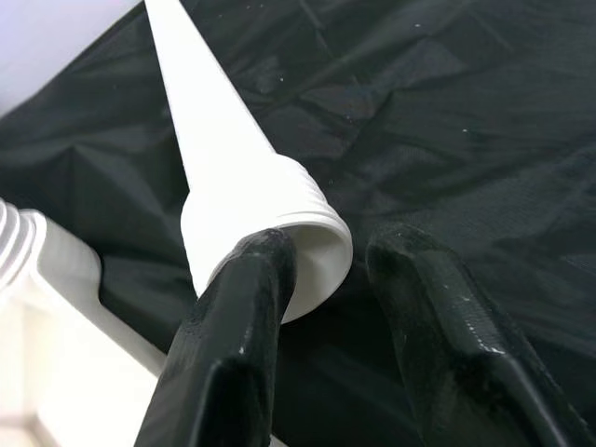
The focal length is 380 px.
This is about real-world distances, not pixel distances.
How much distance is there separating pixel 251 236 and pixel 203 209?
1.28 inches

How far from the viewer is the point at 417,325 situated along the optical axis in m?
0.07

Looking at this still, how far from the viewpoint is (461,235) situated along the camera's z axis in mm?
127

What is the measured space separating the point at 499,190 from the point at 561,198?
0.02 metres

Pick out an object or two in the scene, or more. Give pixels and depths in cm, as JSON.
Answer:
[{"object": "loose white leg", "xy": [233, 177], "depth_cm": 12.1}]

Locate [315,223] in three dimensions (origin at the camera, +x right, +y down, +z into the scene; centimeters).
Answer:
(0.4, 0.0, 10.6)

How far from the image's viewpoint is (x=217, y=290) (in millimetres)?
67

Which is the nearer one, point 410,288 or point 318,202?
point 410,288

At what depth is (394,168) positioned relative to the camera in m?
0.15

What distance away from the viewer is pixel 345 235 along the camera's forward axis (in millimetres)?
111

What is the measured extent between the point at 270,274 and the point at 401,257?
0.087 feet

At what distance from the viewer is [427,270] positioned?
68 mm

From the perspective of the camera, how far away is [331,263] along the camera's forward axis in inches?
4.70

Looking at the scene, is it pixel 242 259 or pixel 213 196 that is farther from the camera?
pixel 213 196

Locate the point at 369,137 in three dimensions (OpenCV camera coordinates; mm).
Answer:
(30, -38, 167)

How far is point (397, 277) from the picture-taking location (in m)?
0.08

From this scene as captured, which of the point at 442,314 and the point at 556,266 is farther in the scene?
the point at 556,266
